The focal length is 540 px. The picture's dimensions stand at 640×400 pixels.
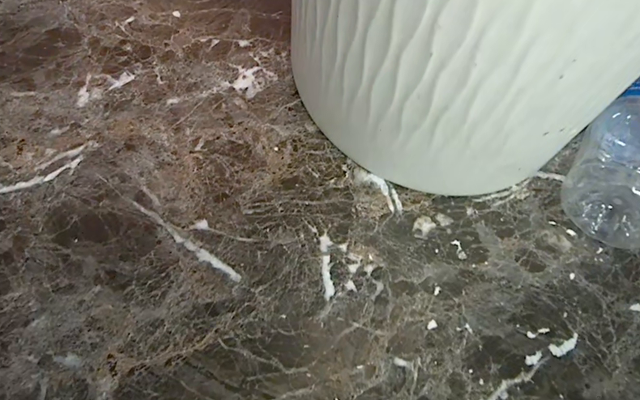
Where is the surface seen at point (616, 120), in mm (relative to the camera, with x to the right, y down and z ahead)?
(190, -50, 356)

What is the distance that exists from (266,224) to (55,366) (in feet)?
0.455

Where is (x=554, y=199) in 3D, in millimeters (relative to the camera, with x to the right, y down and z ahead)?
(162, -3, 391)

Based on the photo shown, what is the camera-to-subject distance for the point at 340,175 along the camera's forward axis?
37.7 cm

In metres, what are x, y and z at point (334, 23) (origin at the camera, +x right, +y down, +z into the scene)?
(0.007, -0.089, 0.283)

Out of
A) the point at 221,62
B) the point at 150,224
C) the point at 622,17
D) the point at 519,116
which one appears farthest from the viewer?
the point at 221,62

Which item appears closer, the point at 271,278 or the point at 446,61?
the point at 446,61

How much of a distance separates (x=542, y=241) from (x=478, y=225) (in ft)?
0.140

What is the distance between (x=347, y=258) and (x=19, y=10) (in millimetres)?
309

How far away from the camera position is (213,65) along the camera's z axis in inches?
15.89

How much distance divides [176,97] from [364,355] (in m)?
0.208

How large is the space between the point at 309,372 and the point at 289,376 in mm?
12

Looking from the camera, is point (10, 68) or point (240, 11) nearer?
point (10, 68)

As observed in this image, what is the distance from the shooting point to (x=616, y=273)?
0.371 m

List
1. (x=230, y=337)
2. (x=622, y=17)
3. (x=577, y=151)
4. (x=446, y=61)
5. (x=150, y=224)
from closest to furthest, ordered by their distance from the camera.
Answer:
(x=622, y=17)
(x=446, y=61)
(x=230, y=337)
(x=150, y=224)
(x=577, y=151)

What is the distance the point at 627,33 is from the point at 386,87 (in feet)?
0.369

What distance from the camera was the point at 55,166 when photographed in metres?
0.354

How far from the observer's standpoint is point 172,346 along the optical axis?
31.9 centimetres

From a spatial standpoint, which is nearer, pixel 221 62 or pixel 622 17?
pixel 622 17

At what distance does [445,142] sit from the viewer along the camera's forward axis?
310mm

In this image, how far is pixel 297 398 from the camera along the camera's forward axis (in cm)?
31.6

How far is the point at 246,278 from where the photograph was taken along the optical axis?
0.339 meters

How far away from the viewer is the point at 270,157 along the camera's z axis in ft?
1.236
